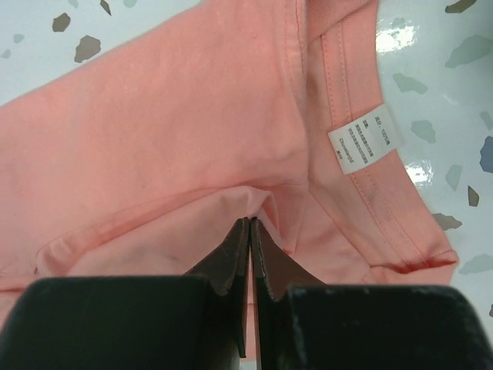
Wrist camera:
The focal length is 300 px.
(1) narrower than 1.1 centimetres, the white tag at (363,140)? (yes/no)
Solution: no
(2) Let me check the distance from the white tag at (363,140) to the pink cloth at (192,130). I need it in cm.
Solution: Somewhere around 9.6 centimetres.
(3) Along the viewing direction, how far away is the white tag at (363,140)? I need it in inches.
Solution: Around 6.3 inches.
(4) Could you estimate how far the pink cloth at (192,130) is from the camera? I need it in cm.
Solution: I'd say 17.7 centimetres.
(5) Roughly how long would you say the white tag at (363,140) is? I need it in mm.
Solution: Somewhere around 34 millimetres.
